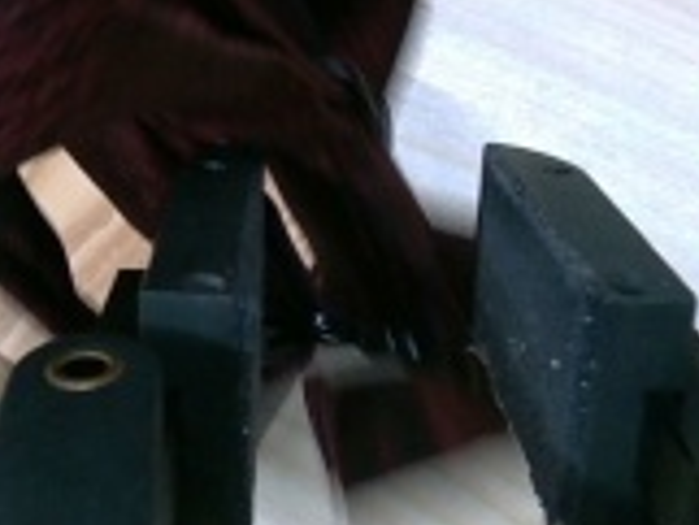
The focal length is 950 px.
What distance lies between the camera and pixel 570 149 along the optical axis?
0.681 ft

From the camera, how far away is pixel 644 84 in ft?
0.682

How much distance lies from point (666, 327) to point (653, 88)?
14.5 cm

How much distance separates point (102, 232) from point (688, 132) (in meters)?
0.130

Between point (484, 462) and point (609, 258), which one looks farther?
point (484, 462)

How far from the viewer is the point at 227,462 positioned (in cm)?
7.8

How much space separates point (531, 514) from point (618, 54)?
100 mm

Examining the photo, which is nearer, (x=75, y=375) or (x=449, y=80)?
(x=75, y=375)

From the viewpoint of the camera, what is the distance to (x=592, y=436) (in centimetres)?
7.9

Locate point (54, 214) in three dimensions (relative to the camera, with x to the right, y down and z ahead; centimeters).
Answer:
(-6.9, -1.1, 21.7)

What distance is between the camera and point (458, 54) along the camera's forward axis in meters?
0.216

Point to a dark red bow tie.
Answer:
(201, 10)

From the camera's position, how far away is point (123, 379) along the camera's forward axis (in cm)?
7.0

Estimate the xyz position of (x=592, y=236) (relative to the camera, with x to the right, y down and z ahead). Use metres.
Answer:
(0.021, -0.002, 0.084)

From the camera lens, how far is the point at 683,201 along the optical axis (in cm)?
20.1

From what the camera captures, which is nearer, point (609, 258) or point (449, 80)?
point (609, 258)

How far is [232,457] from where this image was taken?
0.256 feet
